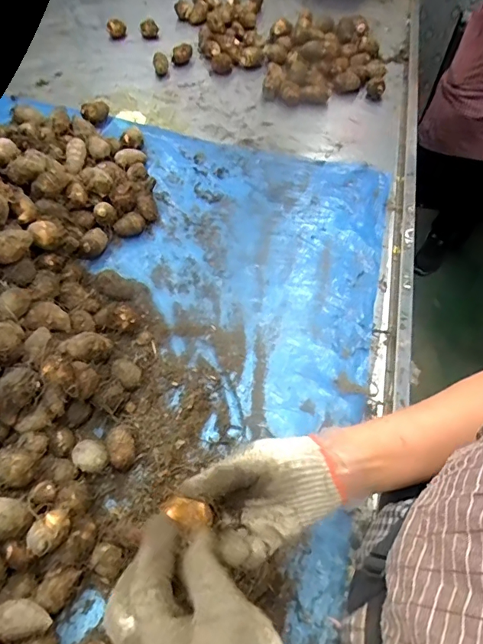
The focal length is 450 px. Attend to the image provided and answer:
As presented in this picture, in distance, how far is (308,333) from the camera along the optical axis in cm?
64.7

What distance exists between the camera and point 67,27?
3.348 feet

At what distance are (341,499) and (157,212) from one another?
0.54 meters

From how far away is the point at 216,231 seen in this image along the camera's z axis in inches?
29.28

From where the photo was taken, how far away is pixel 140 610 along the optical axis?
0.28 meters

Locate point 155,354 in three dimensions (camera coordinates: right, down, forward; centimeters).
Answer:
(-11.7, 4.4, 61.9)

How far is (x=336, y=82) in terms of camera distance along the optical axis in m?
0.92

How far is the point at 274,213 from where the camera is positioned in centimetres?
77.1

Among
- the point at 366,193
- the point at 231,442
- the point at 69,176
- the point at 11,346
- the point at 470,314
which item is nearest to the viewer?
the point at 11,346

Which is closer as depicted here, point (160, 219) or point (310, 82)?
point (160, 219)

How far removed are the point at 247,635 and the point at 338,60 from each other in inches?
39.75

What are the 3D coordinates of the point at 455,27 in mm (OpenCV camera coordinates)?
(715, -986, 1519)

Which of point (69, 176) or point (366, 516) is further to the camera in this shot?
point (69, 176)

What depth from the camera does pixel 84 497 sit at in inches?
19.44

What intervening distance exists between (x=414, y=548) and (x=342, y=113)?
0.85m

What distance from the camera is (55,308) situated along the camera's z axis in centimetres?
57.8

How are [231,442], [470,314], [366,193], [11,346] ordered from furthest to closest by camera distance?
[470,314] > [366,193] > [231,442] > [11,346]

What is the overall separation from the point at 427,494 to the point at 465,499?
0.06 metres

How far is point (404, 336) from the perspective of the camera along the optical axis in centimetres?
61.8

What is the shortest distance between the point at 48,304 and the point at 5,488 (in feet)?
0.73

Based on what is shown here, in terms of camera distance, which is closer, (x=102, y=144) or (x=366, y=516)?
(x=366, y=516)

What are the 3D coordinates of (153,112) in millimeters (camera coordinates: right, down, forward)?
(-172, -410, 891)

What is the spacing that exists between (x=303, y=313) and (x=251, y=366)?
0.12 meters
